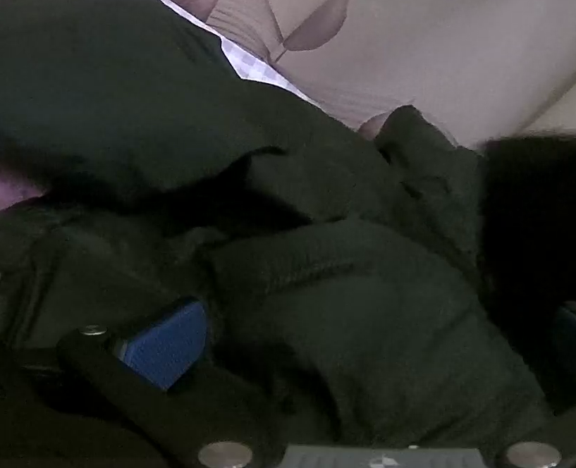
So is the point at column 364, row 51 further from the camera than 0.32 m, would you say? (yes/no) yes
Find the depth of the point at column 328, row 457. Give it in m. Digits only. 0.065
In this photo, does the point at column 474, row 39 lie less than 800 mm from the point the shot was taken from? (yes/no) yes
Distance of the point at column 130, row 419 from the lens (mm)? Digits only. 76
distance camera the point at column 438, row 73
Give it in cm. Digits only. 49.4
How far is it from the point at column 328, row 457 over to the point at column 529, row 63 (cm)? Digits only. 51.9
